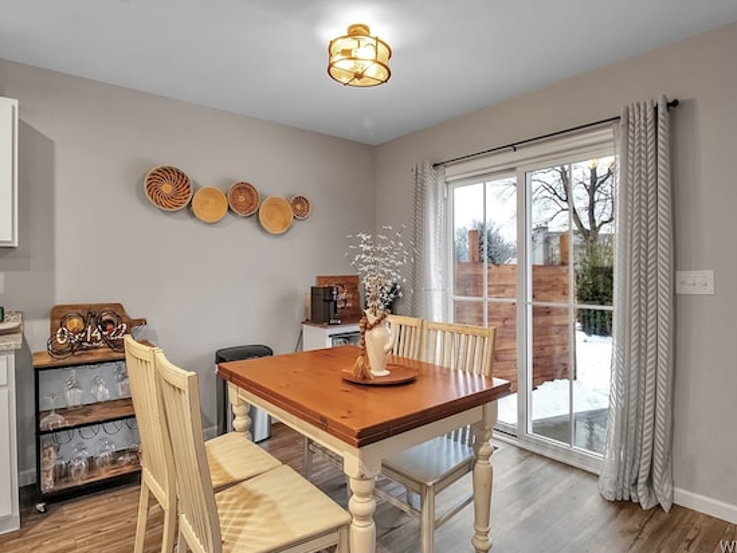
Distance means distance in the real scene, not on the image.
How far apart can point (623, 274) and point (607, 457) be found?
102 centimetres

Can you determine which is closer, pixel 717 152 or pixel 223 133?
pixel 717 152

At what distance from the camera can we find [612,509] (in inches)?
90.3

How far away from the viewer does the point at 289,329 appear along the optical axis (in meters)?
3.70

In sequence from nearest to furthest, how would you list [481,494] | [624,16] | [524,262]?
[481,494], [624,16], [524,262]

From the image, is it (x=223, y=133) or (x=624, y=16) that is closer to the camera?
(x=624, y=16)

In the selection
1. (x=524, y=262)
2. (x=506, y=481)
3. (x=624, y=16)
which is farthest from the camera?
(x=524, y=262)

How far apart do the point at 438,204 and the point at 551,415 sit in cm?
178

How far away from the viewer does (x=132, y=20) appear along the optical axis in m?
2.16

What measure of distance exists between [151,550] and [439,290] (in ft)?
8.29

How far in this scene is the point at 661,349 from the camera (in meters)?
2.29

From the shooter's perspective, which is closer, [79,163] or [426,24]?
[426,24]

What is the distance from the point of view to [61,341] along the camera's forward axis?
254 centimetres

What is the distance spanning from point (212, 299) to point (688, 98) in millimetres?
3180

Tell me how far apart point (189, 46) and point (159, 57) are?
0.83 feet

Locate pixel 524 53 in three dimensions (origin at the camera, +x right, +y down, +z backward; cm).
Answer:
(86, -124, -246)

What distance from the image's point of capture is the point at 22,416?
8.44 feet

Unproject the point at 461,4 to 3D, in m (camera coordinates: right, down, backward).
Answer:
(0.42, -1.23, -2.01)

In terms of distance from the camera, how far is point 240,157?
343 cm

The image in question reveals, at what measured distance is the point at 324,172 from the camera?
12.9ft

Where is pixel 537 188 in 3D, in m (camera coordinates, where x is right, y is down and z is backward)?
(1.16, -0.61, -3.05)

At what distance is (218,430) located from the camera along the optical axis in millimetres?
3288

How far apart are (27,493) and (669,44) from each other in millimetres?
4300
